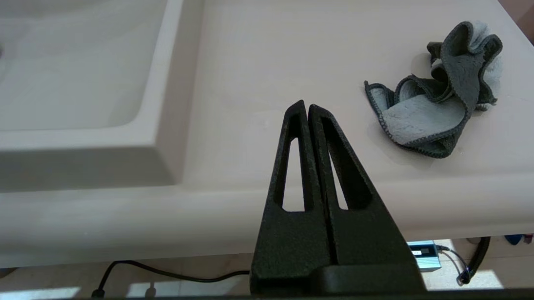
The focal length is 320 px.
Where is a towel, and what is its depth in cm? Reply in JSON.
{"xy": [423, 111], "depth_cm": 26.0}
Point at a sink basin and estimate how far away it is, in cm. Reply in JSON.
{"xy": [89, 21], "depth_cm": 42.2}
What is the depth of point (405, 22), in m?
0.376
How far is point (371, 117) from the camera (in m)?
0.296
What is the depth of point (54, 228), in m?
0.219
